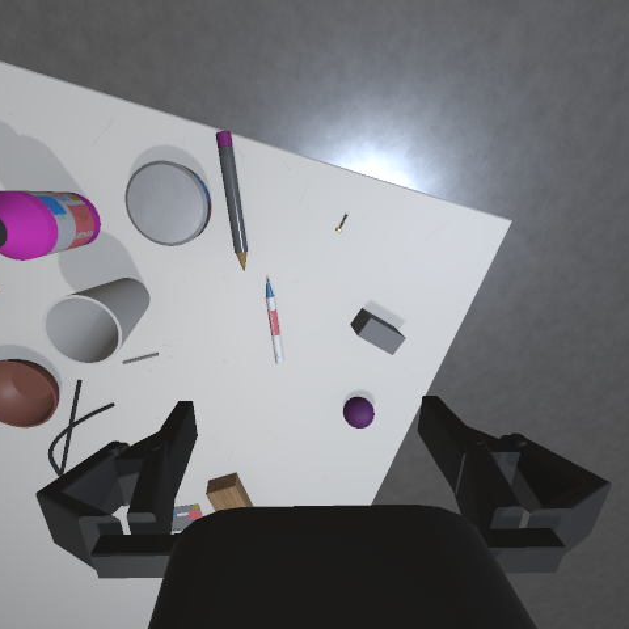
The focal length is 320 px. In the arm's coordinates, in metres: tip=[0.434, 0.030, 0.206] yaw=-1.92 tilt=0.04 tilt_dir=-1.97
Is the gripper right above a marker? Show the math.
Marker: at (274, 324)
Spot straight below the gripper: (280, 277)
Offset right in the image ~ -0.009 m
Offset up in the image ~ -0.059 m
Image right, in the arm's axes = (cos(yaw), sin(yaw)) = (cos(-1.92), sin(-1.92)) = (-0.342, -0.940)
Image up, in the arm's axes = (-sin(yaw), cos(yaw)) = (0.940, -0.342)
Move = offset right * image right + offset up * image up = -0.009 * (-0.342, -0.940) + (-0.059) * (0.940, -0.342) = (-0.052, 0.029) m
New position = tip + move = (0.434, 0.030) + (-0.052, 0.029) = (0.382, 0.059) m
Length of the move = sqrt((-0.052)**2 + 0.029**2) = 0.060 m
Lined up (within 0.02 m)? 0.060 >= 0.02, so no
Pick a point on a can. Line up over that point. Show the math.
Can: at (168, 203)
Spot straight below the gripper: (280, 277)
Offset right in the image ~ -0.116 m
Offset up in the image ~ 0.090 m
Image right, in the arm's axes = (cos(yaw), sin(yaw)) = (cos(-1.92), sin(-1.92)) = (-0.342, -0.940)
Image up, in the arm's axes = (-sin(yaw), cos(yaw)) = (0.940, -0.342)
Move = offset right * image right + offset up * image up = -0.116 * (-0.342, -0.940) + 0.090 * (0.940, -0.342) = (0.124, 0.078) m
New position = tip + move = (0.434, 0.030) + (0.124, 0.078) = (0.558, 0.108) m
Length of the move = sqrt(0.124**2 + 0.078**2) = 0.146 m
Lined up already (within 0.02 m)? 0.146 >= 0.02, so no
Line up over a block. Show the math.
Block: at (376, 332)
Spot straight below the gripper: (280, 277)
Offset right in the image ~ 0.113 m
Offset up in the image ~ -0.063 m
Image right, in the arm's axes = (cos(yaw), sin(yaw)) = (cos(-1.92), sin(-1.92)) = (-0.342, -0.940)
Image up, in the arm's axes = (-sin(yaw), cos(yaw)) = (0.940, -0.342)
Move = offset right * image right + offset up * image up = 0.113 * (-0.342, -0.940) + (-0.063) * (0.940, -0.342) = (-0.098, -0.085) m
New position = tip + move = (0.434, 0.030) + (-0.098, -0.085) = (0.336, -0.055) m
Length of the move = sqrt((-0.098)**2 + (-0.085)**2) = 0.130 m
Lined up already (within 0.02 m)? 0.130 >= 0.02, so no
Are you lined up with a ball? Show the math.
Ball: at (358, 412)
Spot straight below the gripper: (280, 277)
Offset right in the image ~ 0.098 m
Offset up in the image ~ -0.179 m
Image right, in the arm's axes = (cos(yaw), sin(yaw)) = (cos(-1.92), sin(-1.92)) = (-0.342, -0.940)
Image up, in the arm's axes = (-sin(yaw), cos(yaw)) = (0.940, -0.342)
Move = offset right * image right + offset up * image up = 0.098 * (-0.342, -0.940) + (-0.179) * (0.940, -0.342) = (-0.202, -0.031) m
New position = tip + move = (0.434, 0.030) + (-0.202, -0.031) = (0.232, -0.001) m
Length of the move = sqrt((-0.202)**2 + (-0.031)**2) = 0.204 m
Lined up (within 0.02 m)? 0.204 >= 0.02, so no
